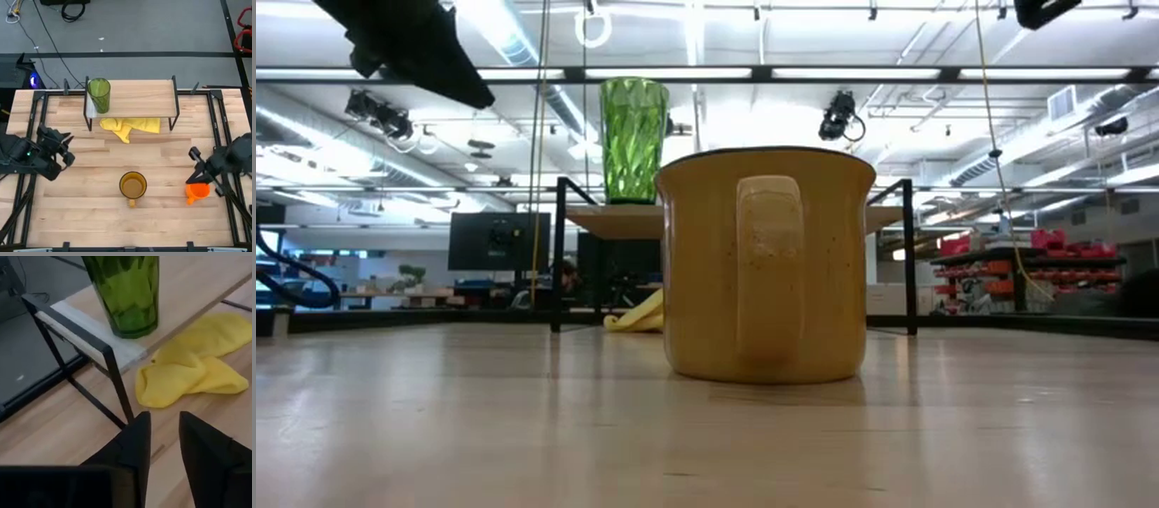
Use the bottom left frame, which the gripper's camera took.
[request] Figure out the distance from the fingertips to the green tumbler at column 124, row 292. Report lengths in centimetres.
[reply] 16.7 cm
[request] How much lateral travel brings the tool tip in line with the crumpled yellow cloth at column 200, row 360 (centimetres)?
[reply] 7.7 cm right
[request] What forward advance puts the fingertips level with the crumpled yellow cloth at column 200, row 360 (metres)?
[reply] 0.260 m
